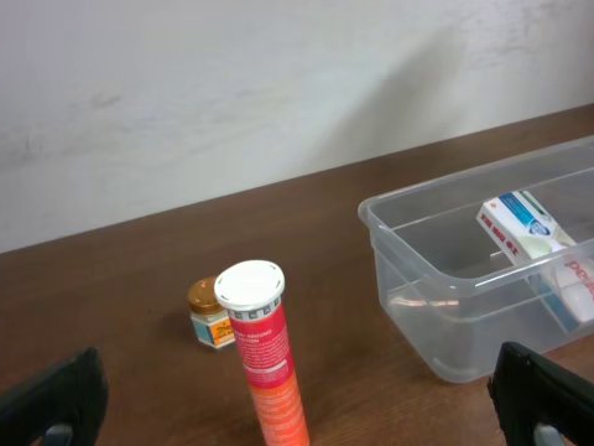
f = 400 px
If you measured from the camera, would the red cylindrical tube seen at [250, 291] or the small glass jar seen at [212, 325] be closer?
That would be the red cylindrical tube.
